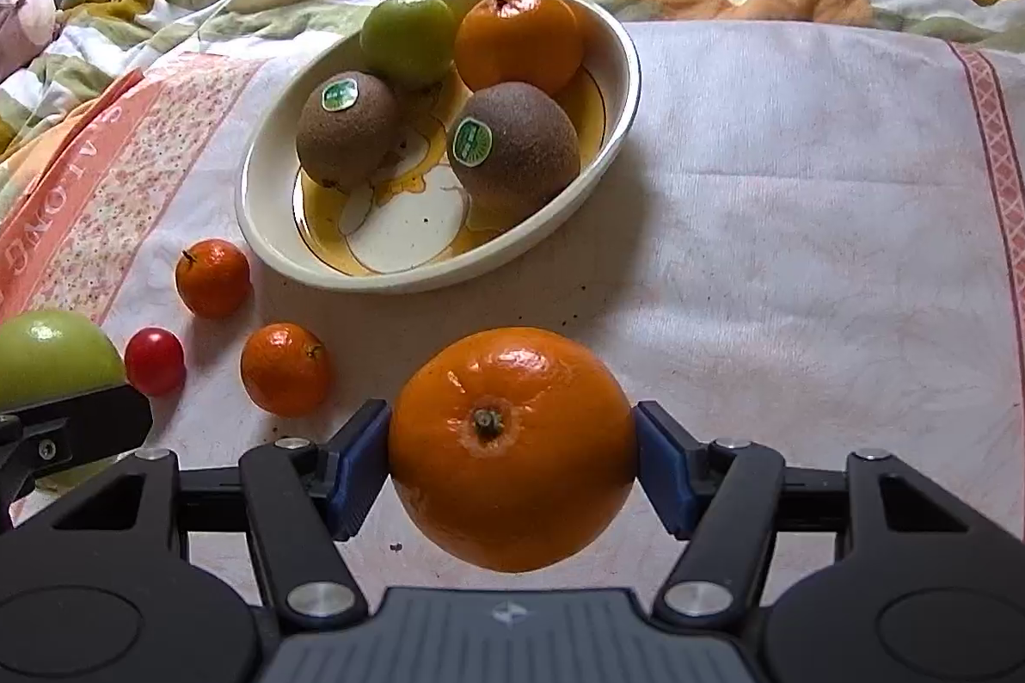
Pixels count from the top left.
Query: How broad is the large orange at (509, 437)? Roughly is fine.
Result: roughly 5 cm
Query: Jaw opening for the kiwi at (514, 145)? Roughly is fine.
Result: roughly 5 cm
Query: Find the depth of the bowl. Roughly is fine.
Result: roughly 29 cm
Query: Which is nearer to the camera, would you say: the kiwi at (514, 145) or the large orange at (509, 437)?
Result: the large orange
